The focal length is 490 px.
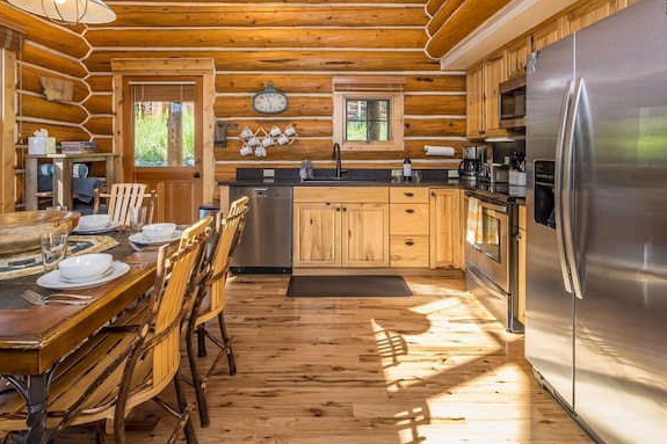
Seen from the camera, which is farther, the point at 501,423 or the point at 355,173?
the point at 355,173

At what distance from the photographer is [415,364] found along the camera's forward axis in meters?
2.96

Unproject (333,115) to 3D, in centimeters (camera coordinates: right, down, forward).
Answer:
(0, -126, 577)

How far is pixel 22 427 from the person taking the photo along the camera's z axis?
1.49 metres

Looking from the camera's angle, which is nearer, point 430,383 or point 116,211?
point 430,383

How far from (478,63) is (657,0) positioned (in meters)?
3.78

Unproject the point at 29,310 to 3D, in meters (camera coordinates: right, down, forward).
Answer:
(-0.94, 0.27, 1.50)

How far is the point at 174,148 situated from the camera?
19.3ft

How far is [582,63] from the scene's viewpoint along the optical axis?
6.85ft

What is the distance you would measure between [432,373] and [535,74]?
5.76 feet

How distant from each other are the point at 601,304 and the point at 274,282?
3462 millimetres

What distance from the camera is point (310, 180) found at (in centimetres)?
564

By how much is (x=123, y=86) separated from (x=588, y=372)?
18.5 ft

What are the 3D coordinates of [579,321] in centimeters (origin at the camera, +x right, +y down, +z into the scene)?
(108, 44, 215)

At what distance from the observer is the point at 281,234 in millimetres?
5183

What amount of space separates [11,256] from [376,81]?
14.4 feet

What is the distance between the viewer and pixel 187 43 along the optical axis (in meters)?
5.65

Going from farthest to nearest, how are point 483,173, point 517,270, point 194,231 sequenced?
1. point 483,173
2. point 517,270
3. point 194,231

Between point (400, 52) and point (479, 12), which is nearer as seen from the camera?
point (479, 12)

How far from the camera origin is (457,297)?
14.7 ft

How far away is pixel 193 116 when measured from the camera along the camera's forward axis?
5.83 m

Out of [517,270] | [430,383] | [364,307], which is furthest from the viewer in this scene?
[364,307]

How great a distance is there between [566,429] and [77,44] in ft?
19.2
